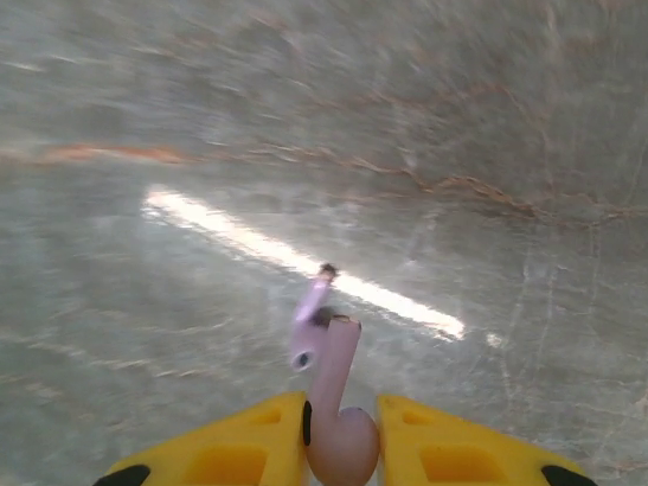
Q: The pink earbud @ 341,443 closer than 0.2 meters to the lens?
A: Yes.
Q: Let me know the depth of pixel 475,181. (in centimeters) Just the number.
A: 13.0
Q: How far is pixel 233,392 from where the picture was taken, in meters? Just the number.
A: 0.178
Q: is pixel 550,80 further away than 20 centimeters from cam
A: No.
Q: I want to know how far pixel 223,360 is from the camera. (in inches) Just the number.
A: 6.9
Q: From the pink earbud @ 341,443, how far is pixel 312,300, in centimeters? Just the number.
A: 7.2
